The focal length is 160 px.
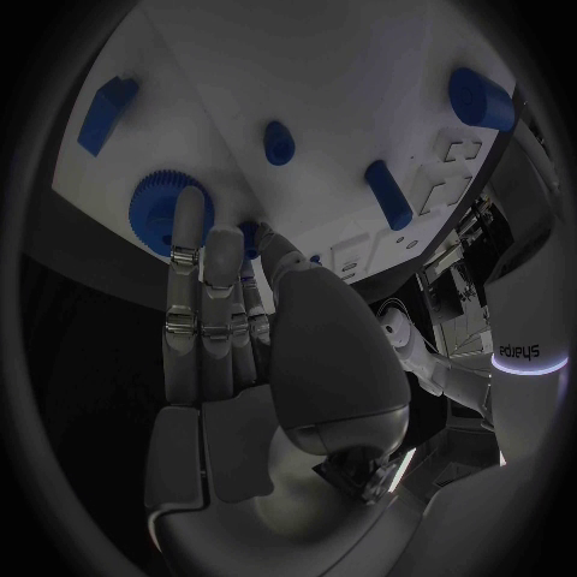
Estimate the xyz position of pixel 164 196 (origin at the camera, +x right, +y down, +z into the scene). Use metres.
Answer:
(-0.071, -0.043, 0.074)

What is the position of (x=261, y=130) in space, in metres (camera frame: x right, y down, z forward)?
(-0.011, -0.060, 0.062)

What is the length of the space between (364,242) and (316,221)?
0.313 feet

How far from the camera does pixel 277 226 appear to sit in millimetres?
122

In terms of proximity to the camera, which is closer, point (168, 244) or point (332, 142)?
point (332, 142)

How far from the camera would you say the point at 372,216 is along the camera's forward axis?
0.157m

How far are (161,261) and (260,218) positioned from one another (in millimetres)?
110

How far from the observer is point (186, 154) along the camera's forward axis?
0.229 feet

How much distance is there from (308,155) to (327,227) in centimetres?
8.8

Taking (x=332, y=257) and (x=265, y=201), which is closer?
(x=265, y=201)

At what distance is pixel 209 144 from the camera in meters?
0.070

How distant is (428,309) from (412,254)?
1427mm

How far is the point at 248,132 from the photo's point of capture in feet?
0.201

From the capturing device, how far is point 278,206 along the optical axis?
10.6 cm

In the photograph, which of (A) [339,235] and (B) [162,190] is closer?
(B) [162,190]

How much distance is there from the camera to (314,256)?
202 millimetres

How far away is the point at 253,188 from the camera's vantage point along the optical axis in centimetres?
8.9

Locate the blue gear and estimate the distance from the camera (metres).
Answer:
[160, 208], 0.076 metres
